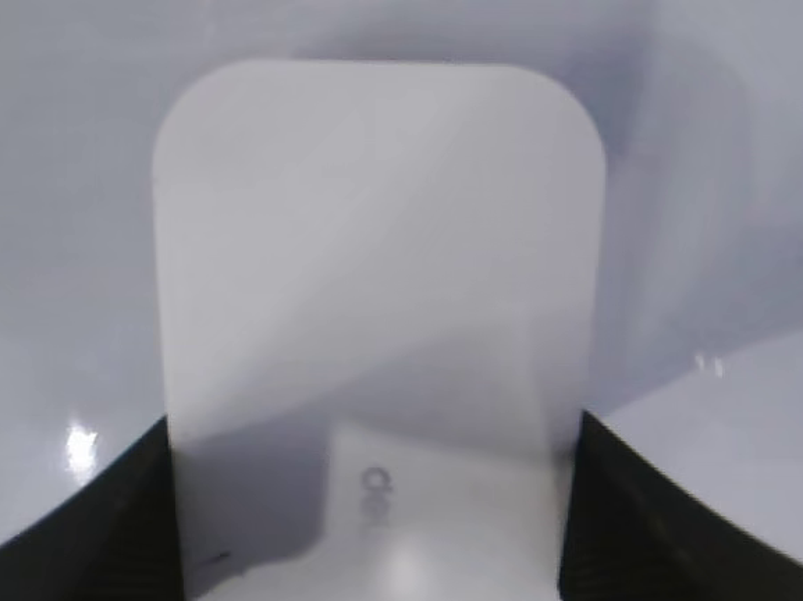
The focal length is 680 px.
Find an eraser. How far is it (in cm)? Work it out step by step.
Location: (376, 251)
Edges: (163, 364), (586, 364)
Size in pixels = 586 − 163 = 423 px
Real size ≈ 6.0 cm
Depth = focal length × real size ÷ size in pixels = 680 × 6.0 ÷ 423 = 9.6 cm
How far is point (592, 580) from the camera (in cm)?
9.8
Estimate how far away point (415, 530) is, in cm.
10.5
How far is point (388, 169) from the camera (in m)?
0.090
